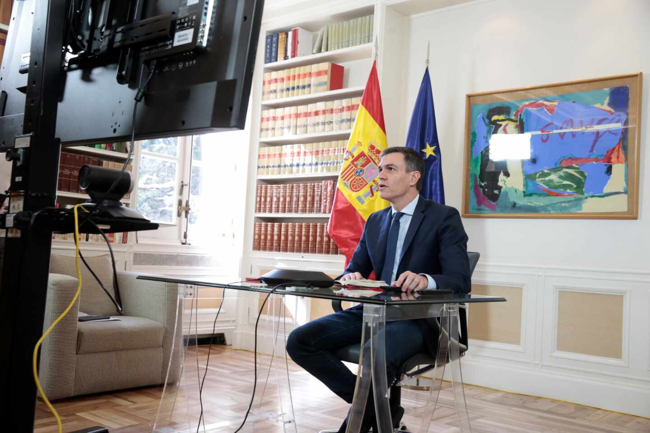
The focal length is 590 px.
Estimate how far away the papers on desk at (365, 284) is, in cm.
196.9
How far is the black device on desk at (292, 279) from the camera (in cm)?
183.4
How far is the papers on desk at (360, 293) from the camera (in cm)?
168.0
